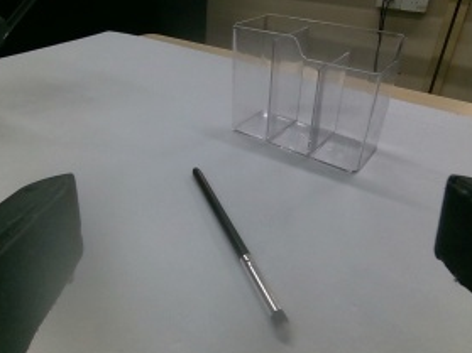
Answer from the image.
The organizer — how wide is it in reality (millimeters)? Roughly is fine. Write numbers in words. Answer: one hundred twenty-eight millimetres
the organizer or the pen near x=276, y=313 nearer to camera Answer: the pen
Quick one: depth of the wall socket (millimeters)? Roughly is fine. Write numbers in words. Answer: one thousand two hundred sixty-seven millimetres
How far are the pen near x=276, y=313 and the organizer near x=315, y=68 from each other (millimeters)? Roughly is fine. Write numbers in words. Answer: one hundred seventy-eight millimetres
